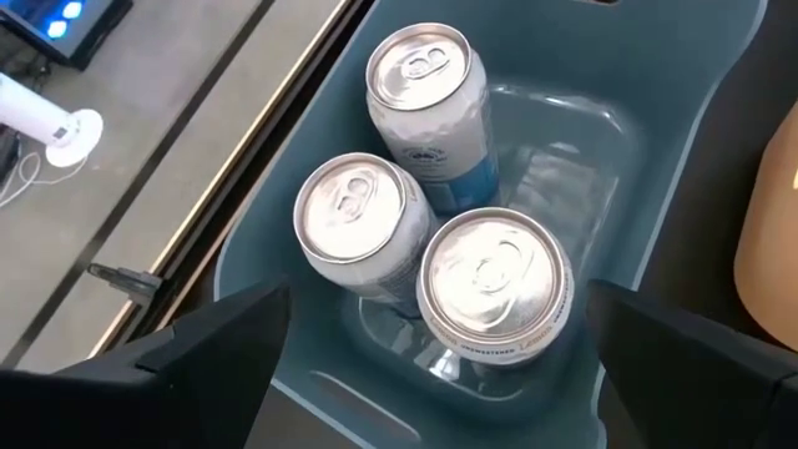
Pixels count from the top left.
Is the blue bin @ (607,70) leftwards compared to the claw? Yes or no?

No.

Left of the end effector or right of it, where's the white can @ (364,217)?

left

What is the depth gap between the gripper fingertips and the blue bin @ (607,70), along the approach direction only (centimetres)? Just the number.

19.1

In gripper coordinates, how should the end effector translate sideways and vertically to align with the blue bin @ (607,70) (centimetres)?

right by 12.6 / up by 6.3

